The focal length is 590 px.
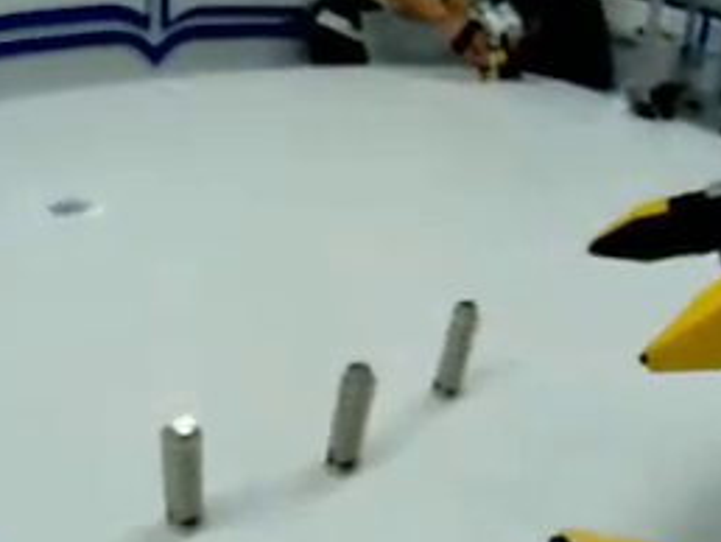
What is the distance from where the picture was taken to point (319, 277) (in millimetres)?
442

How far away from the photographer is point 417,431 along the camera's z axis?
30.5 cm

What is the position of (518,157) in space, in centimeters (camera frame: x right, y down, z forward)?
(23.1, -16.0, 82.4)

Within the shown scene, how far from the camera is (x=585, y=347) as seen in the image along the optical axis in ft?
1.307

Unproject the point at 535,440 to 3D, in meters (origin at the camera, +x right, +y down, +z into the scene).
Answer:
(0.098, 0.091, 0.308)

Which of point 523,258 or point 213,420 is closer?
point 213,420

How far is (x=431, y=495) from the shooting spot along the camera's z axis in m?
0.266

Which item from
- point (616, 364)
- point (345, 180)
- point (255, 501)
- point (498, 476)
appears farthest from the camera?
point (345, 180)

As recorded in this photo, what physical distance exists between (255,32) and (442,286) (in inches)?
93.16

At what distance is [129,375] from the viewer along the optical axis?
0.312m

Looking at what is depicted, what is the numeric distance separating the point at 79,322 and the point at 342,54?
4.642 ft

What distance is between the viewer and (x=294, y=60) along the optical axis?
107.35 inches

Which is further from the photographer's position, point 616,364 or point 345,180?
point 345,180

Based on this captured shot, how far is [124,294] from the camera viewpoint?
1.263ft

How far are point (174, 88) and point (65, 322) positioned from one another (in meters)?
0.806

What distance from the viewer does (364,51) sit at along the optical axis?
1564mm

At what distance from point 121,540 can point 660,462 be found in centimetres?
28.5
